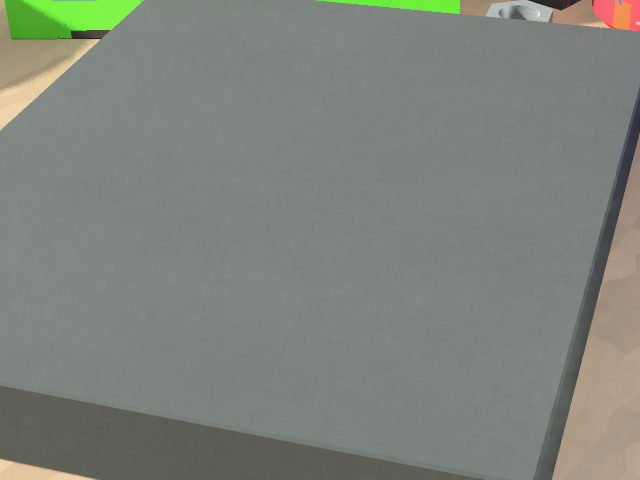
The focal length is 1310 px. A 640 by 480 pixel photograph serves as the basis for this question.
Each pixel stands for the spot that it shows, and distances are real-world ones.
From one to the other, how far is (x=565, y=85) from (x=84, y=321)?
196mm

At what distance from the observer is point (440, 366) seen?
0.324 meters

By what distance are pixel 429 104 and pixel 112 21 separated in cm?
17.7

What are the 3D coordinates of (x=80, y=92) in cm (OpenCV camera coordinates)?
(-8.4, -5.2, 46.0)

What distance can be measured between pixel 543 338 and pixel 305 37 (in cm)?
20.0

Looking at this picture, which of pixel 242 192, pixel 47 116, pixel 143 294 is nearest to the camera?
pixel 143 294

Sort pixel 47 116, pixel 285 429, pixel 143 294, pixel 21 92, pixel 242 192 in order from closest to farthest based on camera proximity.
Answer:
1. pixel 285 429
2. pixel 143 294
3. pixel 242 192
4. pixel 47 116
5. pixel 21 92

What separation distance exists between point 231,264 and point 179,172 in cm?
5.6

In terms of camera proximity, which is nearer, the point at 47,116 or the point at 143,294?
the point at 143,294

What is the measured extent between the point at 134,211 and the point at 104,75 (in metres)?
0.097

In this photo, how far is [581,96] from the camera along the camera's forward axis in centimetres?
44.5

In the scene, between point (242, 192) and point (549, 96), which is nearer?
point (242, 192)

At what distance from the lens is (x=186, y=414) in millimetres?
312

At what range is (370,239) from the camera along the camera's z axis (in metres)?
0.374

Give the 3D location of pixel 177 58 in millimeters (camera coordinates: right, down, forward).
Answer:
(-52, -67, 481)

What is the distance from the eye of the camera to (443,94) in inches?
17.70

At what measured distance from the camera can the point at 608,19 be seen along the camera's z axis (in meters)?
0.545

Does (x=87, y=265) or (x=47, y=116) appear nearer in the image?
(x=87, y=265)

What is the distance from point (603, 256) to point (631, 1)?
0.588 ft

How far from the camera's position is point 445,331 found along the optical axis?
1.103 feet

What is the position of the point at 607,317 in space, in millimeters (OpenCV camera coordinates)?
(84, 23, 384)

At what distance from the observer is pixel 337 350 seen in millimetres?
331

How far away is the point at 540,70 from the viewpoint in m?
0.463
